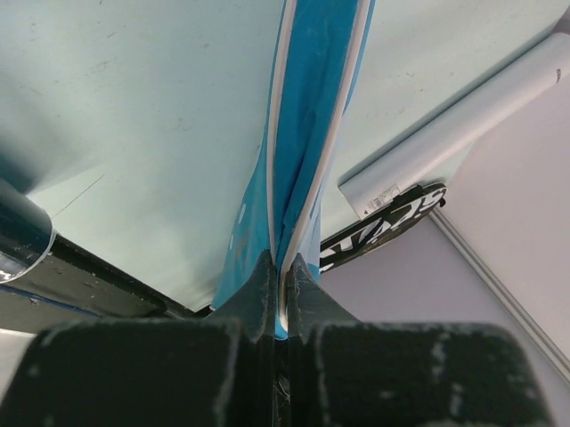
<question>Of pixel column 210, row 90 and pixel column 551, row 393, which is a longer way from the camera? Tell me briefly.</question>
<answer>Pixel column 551, row 393 is the farther one.</answer>
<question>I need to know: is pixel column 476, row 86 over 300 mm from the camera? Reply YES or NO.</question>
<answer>YES</answer>
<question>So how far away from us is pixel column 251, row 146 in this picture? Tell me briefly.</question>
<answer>The camera is 375 mm from pixel column 251, row 146.</answer>
